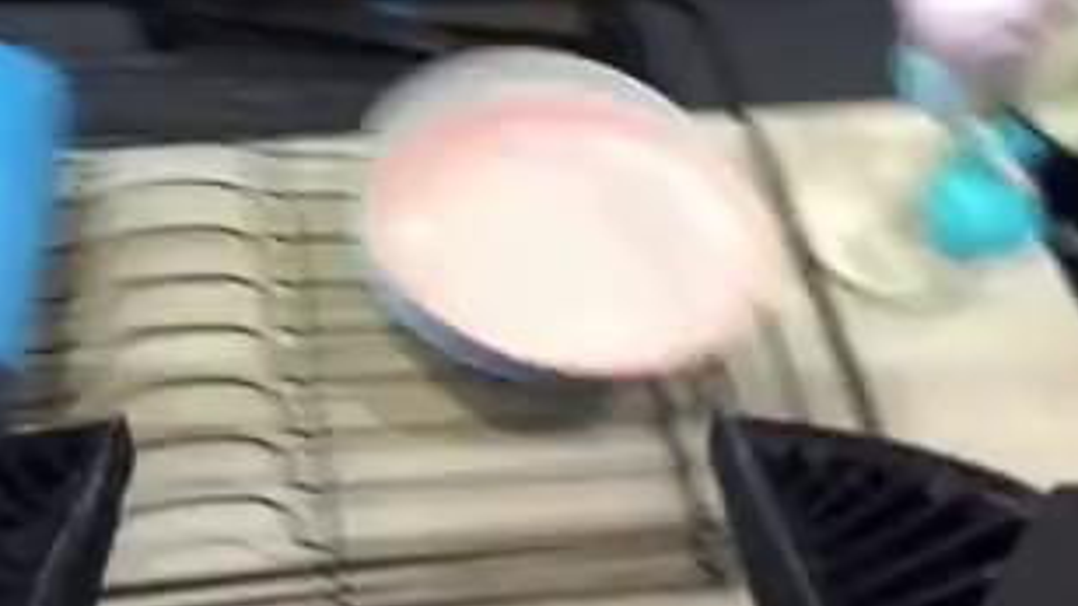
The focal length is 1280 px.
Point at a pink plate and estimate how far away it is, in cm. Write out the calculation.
Pixel: (565, 229)
Edge pixels: (369, 231), (768, 231)
Span in pixels = 768 − 369 = 399 px
Real span ≈ 17.9 cm
Depth = focal length × real span ÷ span in pixels = 1280 × 17.9 ÷ 399 = 57.4 cm
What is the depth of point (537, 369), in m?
0.52
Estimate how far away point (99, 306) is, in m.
0.60
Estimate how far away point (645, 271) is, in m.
0.58
